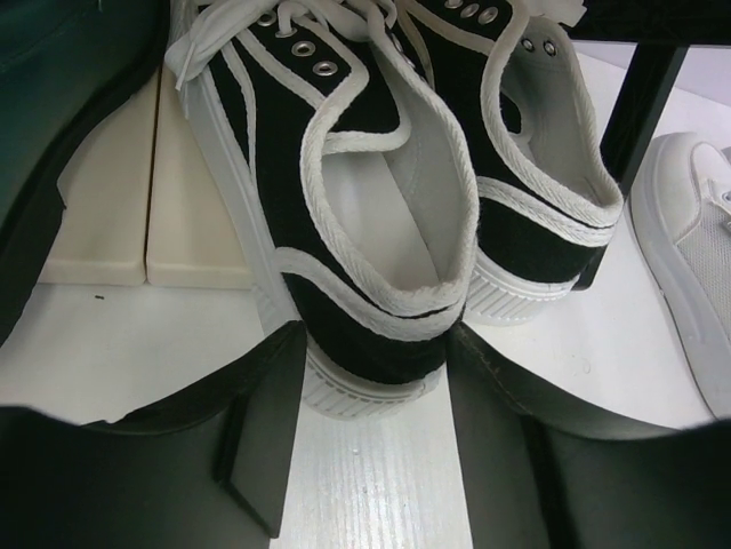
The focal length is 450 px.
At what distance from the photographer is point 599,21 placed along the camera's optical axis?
25.0 cm

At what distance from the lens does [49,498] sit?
0.039 metres

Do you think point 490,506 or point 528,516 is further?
point 490,506

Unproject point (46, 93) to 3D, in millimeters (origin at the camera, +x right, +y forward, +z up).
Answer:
(-101, 137, 57)

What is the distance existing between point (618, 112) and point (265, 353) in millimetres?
254

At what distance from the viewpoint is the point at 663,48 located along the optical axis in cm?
23.6

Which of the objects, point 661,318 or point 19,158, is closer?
point 19,158

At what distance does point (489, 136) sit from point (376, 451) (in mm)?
152

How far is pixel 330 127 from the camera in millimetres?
142

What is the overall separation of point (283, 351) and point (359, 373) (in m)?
0.036

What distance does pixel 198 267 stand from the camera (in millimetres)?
188

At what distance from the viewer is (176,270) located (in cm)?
18.6

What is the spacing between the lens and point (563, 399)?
83mm

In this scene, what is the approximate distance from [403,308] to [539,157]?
0.454ft

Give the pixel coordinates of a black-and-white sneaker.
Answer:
(366,229)

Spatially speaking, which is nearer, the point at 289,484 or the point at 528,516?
the point at 528,516

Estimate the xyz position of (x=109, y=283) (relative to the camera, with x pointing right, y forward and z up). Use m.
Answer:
(-0.111, 0.188, -0.003)

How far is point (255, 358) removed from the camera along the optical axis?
0.108 meters
